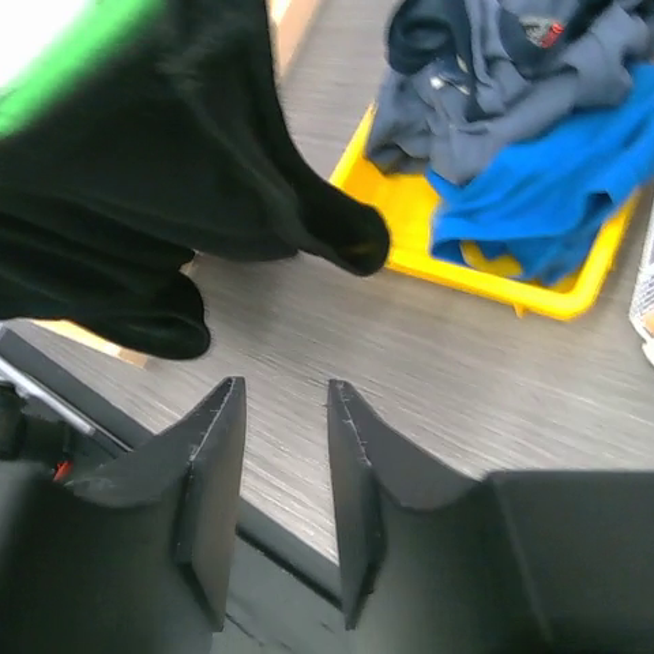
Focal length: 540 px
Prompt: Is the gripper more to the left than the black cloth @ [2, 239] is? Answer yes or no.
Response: No.

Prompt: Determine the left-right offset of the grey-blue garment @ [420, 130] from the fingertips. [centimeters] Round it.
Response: 11 right

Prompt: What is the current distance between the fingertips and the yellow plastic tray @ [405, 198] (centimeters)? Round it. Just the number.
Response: 42

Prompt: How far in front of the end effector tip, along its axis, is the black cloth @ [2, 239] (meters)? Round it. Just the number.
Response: 0.07

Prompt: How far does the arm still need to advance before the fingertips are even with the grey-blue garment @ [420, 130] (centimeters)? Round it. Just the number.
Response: 36

